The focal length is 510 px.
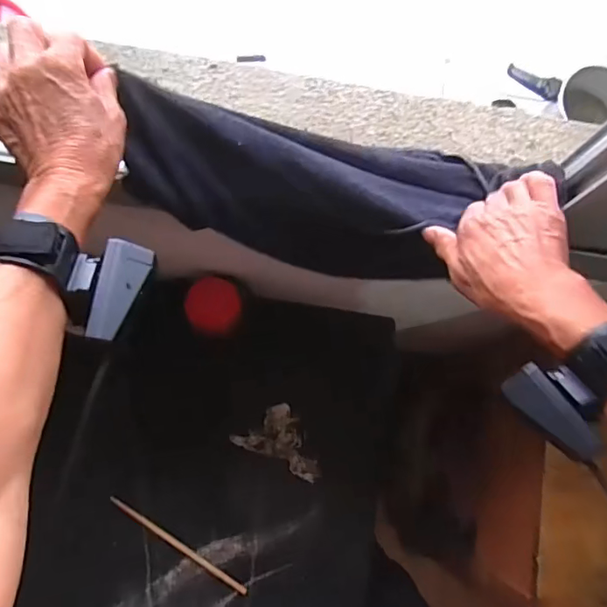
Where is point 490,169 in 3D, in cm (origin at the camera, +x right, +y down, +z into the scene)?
(18.1, -12.9, 50.6)

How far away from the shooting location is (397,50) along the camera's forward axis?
1536mm

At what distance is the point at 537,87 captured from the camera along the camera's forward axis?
1347mm

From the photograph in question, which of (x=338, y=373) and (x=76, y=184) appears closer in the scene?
(x=76, y=184)

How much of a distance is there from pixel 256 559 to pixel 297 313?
462 millimetres

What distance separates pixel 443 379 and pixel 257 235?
77.4 centimetres

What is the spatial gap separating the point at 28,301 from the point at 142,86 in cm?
21.8

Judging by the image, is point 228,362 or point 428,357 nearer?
point 228,362

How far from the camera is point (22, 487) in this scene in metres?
0.24

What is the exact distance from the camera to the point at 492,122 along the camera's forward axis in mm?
562

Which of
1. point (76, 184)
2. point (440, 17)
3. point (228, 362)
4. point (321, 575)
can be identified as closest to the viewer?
point (76, 184)

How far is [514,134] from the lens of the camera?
22.01 inches

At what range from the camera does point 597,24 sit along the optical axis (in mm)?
1536

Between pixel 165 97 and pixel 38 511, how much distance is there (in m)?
0.63

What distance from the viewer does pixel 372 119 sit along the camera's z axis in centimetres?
55.1

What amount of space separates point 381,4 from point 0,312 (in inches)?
61.58

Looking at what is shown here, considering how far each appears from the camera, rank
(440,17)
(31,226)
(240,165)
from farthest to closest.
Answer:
(440,17), (240,165), (31,226)

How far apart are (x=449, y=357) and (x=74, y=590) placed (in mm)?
830

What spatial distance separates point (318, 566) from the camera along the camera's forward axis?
0.72m

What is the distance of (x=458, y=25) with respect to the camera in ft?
5.04

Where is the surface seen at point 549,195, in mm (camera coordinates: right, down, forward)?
(195, -84, 412)

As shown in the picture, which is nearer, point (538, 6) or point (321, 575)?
point (321, 575)

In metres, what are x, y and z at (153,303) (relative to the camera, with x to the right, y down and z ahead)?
(-0.259, 0.003, 0.875)
